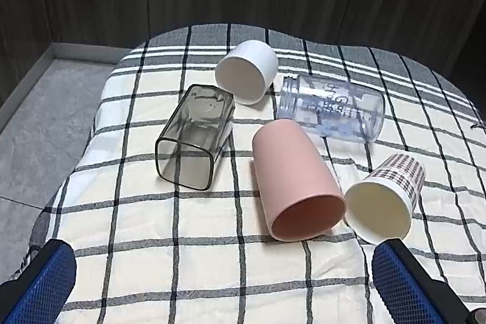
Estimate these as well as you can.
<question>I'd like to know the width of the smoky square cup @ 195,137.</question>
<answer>2.3 inches</answer>
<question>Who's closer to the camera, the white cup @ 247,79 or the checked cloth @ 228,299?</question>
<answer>the checked cloth</answer>
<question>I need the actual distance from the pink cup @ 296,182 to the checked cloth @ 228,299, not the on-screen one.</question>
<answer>4.6 inches</answer>
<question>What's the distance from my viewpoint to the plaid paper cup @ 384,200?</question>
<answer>12.2 inches</answer>
